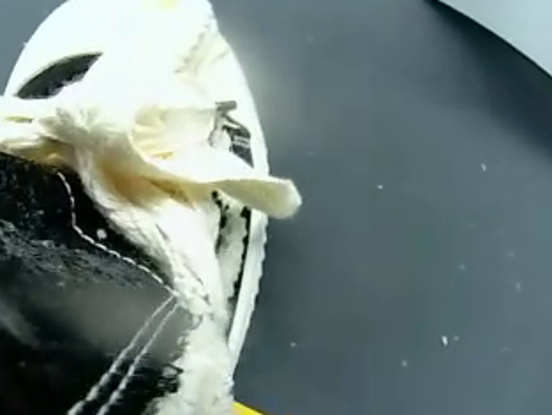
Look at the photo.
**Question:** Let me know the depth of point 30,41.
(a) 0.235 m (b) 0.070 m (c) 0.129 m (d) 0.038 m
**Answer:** c

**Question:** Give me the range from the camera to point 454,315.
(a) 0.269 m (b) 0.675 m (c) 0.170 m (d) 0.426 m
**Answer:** c

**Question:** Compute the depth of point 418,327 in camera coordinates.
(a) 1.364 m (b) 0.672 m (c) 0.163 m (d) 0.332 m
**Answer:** c

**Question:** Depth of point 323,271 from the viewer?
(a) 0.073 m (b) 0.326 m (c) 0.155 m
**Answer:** c

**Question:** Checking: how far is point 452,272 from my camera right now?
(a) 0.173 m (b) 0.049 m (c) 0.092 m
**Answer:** a

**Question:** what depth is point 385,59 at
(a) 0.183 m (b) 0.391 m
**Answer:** a

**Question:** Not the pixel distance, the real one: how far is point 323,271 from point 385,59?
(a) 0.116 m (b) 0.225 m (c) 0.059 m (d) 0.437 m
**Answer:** a

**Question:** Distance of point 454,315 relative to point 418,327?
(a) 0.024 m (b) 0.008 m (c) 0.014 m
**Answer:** a

